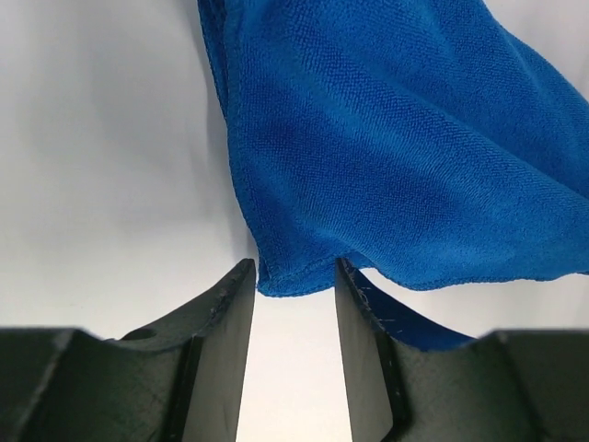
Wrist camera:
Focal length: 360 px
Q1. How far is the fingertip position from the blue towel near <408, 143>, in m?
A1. 0.072 m

